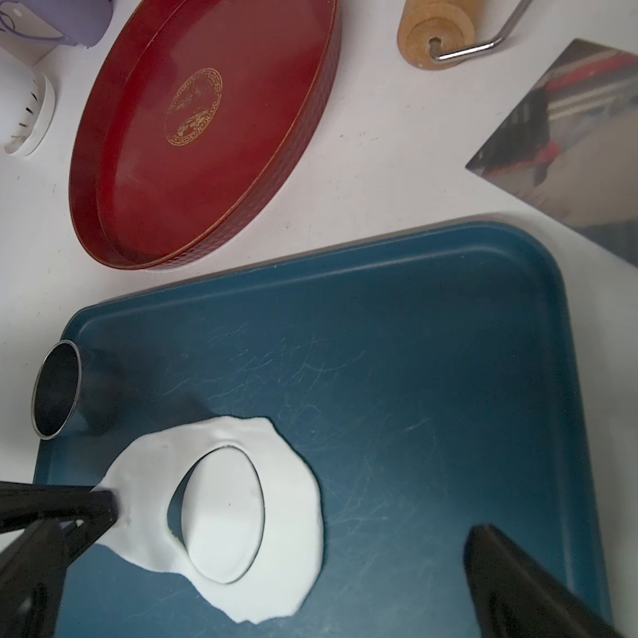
The gripper must shift which way to line up with the red plate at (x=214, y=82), left or right? Answer: Left.
Camera frame question: should the TCP go up or down to point at the wooden rolling pin? Answer: Up.
would 73 mm of forward travel leave the gripper short of the blue tray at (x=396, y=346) Answer: Yes.
How far ahead, along the approach direction, is the wooden rolling pin from the gripper fingers in mm? Answer: 174 mm.
